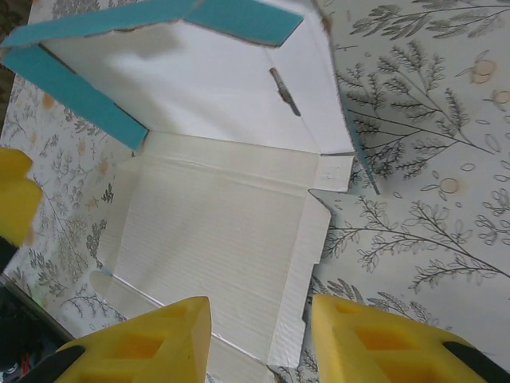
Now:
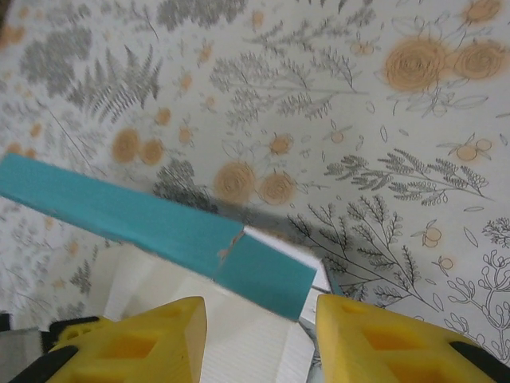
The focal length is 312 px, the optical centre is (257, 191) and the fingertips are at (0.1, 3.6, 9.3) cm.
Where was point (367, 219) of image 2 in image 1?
[402, 70]
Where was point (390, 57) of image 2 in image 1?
out of view
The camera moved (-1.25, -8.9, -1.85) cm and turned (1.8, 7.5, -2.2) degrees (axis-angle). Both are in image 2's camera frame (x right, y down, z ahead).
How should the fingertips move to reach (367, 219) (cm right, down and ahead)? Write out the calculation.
Match in image 1: (402, 70)
Lens distortion: small
Corrected for the turn = (402, 70) rotated by (-1.8, -7.5, 2.2) degrees = (358, 91)
Parallax in y = 91 - 219 = -128 px
Pixels from centre = 91 - 191 = -100 px
Depth = (focal length * move down - pixels from centre * move ahead) / parallax = (312 * (-8.9) - (-100) * (-1.85)) / (-128) = (-2776.8 - 185) / (-128) = -2961.8 / (-128) = 23.1 cm
Right of the camera = (x - centre x) * depth / focal length = (367 - 257) * 23.1 / 312 = 8.1 cm
Down from the camera = (y - centre y) * depth / focal length = (219 - 191) * 23.1 / 312 = 2.1 cm
From the fingertips = (right, down, depth) - fingertips = (8.1, 2.1, 23.1) - (0.1, 3.6, 9.3) = (8.0, -1.5, 13.8) cm
If I closed now, would that point be between the fingertips? no
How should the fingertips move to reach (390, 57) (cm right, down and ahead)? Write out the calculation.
Match in image 1: out of view, so can't triangulate
Depth by eye: about 24.3 cm
Right of the camera: about 10.5 cm
Down from the camera: about -10.6 cm
From the fingertips = (right, down, depth) - fingertips = (10.5, -10.6, 24.3) - (0.1, 3.6, 9.3) = (10.4, -14.2, 15.0) cm
If I closed now, would that point be between the fingertips? no
